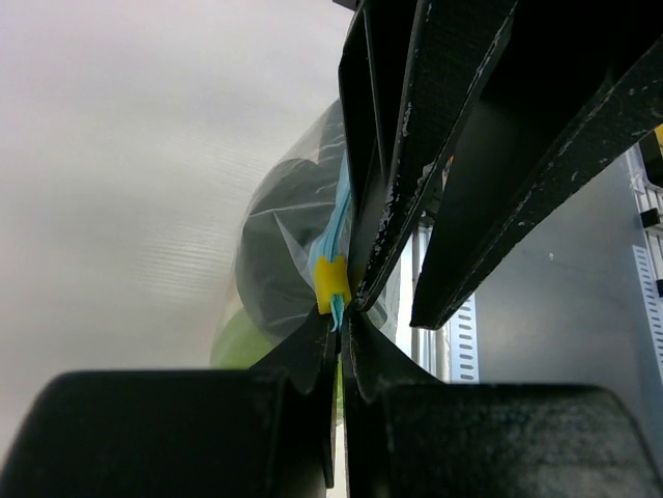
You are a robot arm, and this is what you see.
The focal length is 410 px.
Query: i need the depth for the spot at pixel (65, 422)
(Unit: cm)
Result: 3.2
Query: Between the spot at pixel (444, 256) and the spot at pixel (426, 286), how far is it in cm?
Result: 1.1
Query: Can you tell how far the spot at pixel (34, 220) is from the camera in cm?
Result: 31.9
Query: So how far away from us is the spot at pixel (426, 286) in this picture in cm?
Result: 11.7
